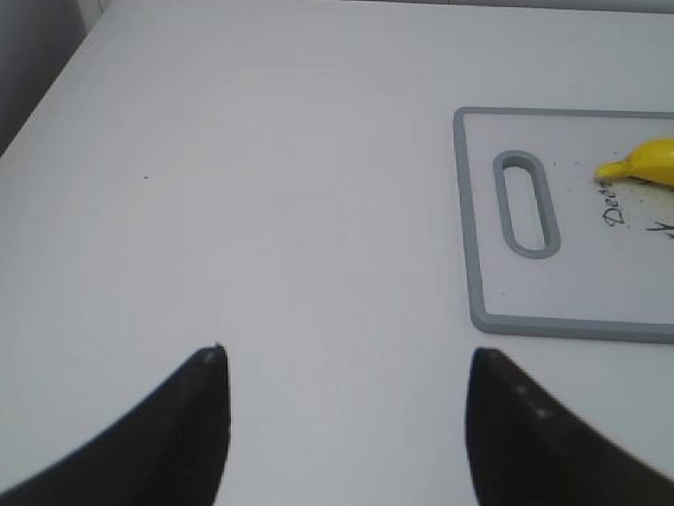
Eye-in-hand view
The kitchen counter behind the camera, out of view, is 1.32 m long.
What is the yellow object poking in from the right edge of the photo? A banana
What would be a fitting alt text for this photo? A banana rests on a grey-rimmed board on a white table, with two dark gripper fingers in the foreground.
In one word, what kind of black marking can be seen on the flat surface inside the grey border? Lettering
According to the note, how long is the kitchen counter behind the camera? 1.32 m
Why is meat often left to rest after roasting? Resting helps the meat keep more of its juices when it is cut.
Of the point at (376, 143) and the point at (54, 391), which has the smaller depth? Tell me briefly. Looks like the point at (54, 391).
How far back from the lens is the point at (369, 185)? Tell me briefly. Roughly 465 mm.
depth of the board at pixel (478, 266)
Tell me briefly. 408 mm from the camera.
